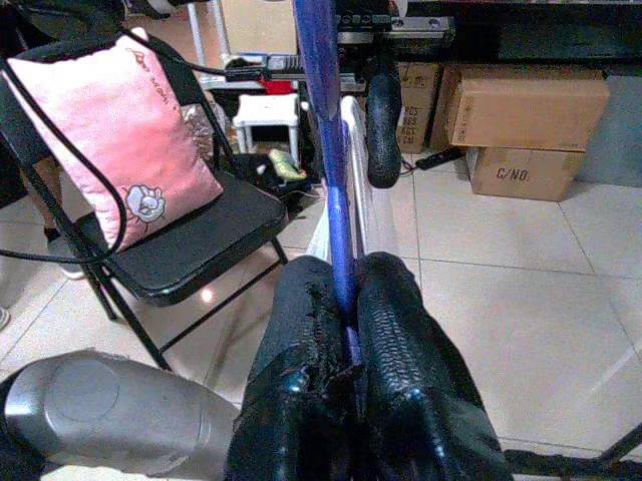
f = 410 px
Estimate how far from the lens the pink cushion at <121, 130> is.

I'd say 31.1 in.

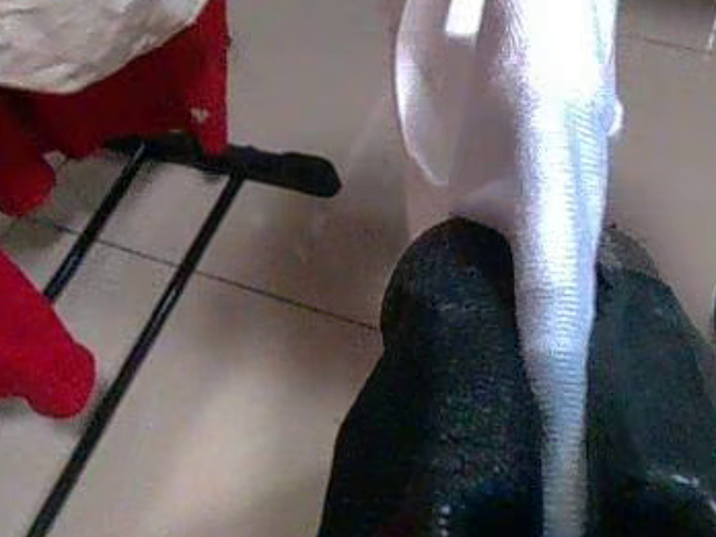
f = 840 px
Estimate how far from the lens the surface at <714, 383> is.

I'd say 2.4 in.

